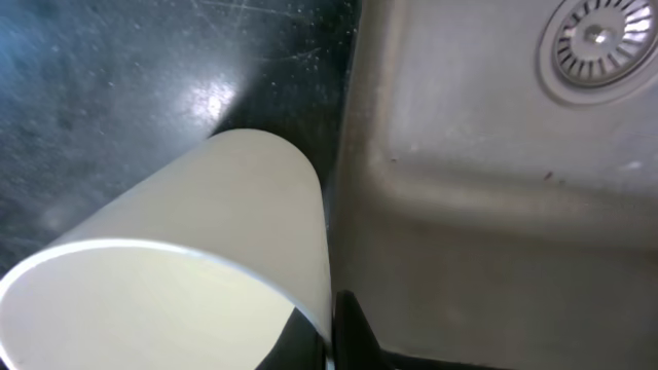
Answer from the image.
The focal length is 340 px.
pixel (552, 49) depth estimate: 28.4 centimeters
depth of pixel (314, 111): 13.4 centimeters
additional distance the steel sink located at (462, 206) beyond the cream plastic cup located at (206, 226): 28.1 centimeters
